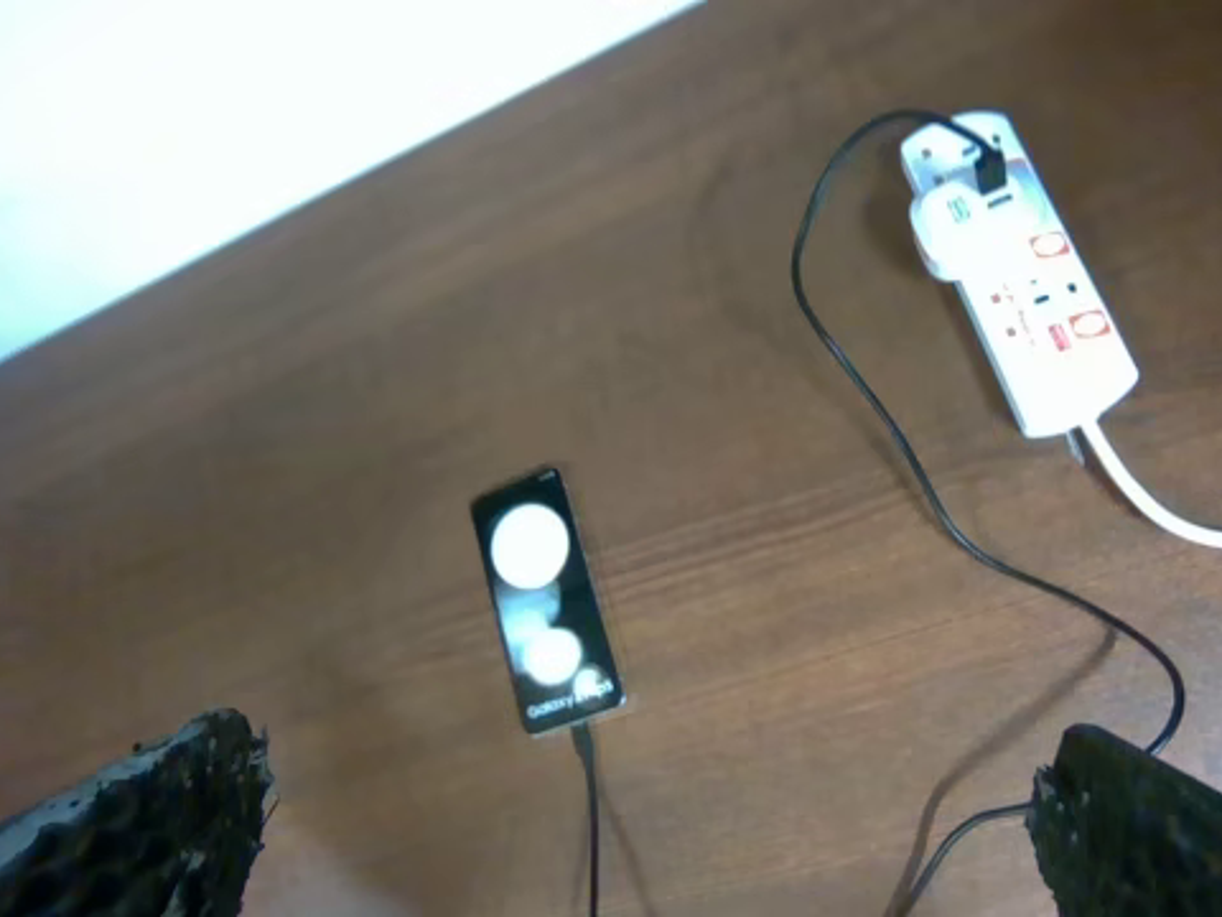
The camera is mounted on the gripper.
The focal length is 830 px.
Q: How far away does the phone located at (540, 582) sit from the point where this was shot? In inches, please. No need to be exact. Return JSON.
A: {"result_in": 22}
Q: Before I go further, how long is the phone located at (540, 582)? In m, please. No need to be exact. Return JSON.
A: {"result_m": 0.16}
